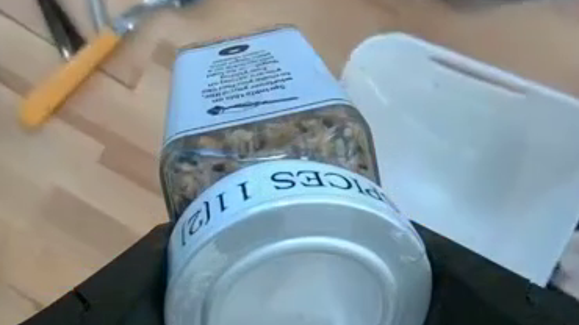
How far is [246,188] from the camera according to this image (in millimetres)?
83

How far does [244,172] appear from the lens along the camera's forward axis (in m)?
0.09

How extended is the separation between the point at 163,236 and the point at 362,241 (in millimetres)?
38

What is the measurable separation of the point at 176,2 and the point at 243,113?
0.26m

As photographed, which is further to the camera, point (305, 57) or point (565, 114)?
point (565, 114)

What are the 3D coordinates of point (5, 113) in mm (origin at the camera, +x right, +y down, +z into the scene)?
(-205, -36, 352)

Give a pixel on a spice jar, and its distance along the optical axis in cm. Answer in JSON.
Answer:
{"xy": [274, 191], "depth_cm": 8.0}

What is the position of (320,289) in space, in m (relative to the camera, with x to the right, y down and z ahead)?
(0.005, 0.021, 0.084)

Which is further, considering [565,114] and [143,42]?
[143,42]

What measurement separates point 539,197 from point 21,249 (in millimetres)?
347

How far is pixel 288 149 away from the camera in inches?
3.78

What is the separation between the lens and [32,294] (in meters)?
0.37

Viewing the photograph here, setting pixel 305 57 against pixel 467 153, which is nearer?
pixel 305 57

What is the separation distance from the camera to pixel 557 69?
336 millimetres

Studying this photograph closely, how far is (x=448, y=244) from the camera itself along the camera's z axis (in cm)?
9.8

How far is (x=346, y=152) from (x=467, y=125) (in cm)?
22.2

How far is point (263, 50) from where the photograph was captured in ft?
0.44

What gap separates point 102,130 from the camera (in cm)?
35.1
